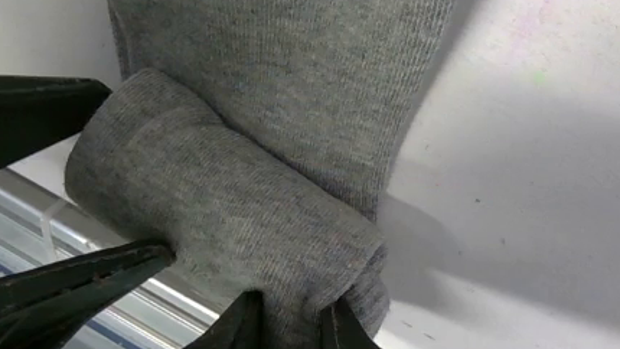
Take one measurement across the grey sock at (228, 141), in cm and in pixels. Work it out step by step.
True span: about 7.7 cm
Opposite edges: (84, 133), (395, 151)
Span in the image = sqrt((395 - 84)^2 + (151 - 133)^2) = 312 px
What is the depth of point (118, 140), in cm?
13.9
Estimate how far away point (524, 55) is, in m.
0.11
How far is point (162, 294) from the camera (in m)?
0.23
